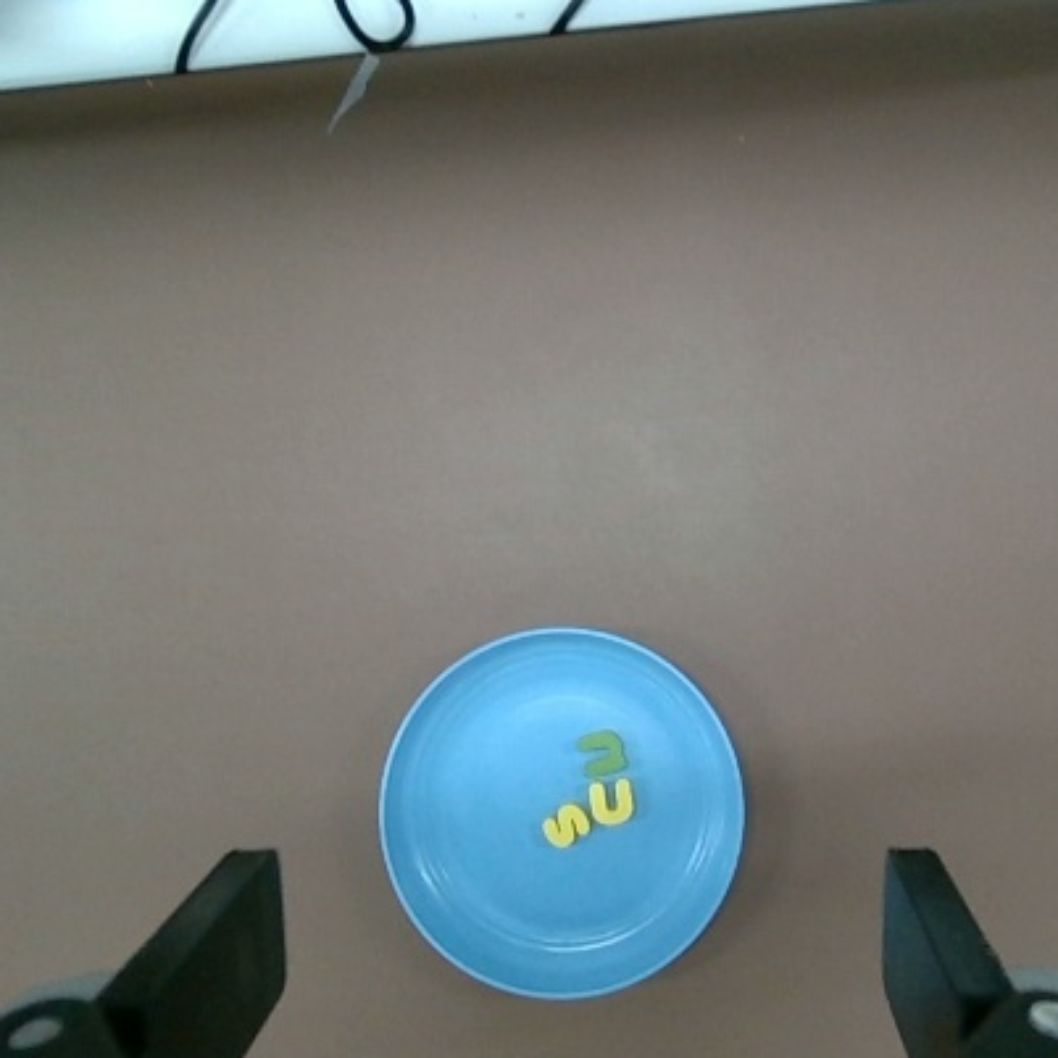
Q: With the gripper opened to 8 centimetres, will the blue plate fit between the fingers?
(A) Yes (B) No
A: (B) No
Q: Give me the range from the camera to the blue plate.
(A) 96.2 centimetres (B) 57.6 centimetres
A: (B) 57.6 centimetres
